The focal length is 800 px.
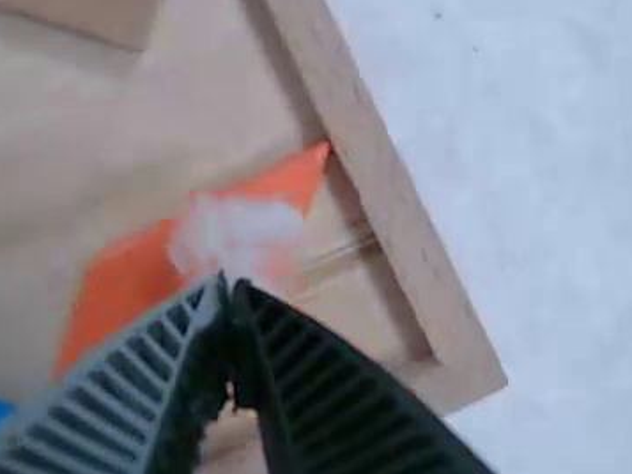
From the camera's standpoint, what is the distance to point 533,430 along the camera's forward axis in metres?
0.167

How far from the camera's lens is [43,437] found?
0.307ft

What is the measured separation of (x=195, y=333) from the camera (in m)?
0.114

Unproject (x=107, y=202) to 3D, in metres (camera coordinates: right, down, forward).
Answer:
(-0.040, -0.007, 0.153)

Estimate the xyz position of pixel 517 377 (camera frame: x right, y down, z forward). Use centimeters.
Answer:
(4.0, 2.8, 16.5)

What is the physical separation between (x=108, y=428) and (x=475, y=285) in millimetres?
87

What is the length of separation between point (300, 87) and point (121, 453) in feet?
0.264

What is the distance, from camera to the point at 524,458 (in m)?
0.168

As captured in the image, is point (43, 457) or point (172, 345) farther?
point (172, 345)

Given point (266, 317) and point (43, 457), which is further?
point (266, 317)

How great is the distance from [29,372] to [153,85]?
62mm

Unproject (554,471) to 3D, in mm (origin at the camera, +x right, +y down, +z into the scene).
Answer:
(48, 47, 169)

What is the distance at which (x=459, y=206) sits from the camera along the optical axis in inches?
6.19

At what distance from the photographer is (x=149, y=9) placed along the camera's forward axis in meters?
0.144

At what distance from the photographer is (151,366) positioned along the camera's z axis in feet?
0.355

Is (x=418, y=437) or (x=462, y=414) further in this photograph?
(x=462, y=414)

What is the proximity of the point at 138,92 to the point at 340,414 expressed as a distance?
7.9 centimetres

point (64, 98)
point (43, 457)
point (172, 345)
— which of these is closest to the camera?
point (43, 457)

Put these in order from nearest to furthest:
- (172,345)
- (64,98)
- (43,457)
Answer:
(43,457)
(172,345)
(64,98)

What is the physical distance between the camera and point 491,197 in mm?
157

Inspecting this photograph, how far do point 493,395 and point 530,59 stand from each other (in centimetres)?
6.7

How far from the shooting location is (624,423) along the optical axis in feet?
0.548
